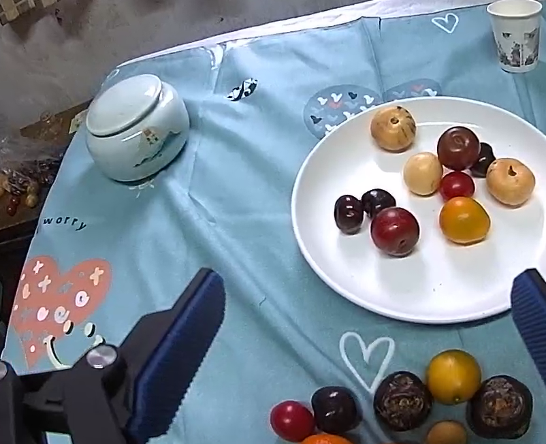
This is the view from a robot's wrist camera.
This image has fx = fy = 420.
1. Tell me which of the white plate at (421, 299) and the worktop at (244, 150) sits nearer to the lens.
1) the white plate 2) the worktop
1
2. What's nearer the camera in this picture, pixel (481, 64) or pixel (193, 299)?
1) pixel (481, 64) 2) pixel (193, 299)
2
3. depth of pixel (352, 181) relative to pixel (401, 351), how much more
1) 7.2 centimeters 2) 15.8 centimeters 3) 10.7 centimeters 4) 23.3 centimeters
3
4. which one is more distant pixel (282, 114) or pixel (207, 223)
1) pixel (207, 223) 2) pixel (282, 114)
2
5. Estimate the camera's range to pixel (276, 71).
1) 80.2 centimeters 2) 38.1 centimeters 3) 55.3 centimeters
3
